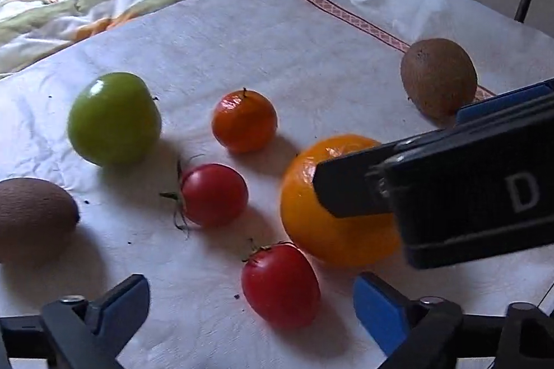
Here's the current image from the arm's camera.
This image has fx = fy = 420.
To slide the green apple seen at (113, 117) to the nearest side edge of the photo, which way should it move, left or right?
A. right
B. left
B. left
After mirroring the image horizontally, which of the two has the larger x coordinate, the green apple or the orange seen at (337, 241)?
A. the green apple
B. the orange
A. the green apple
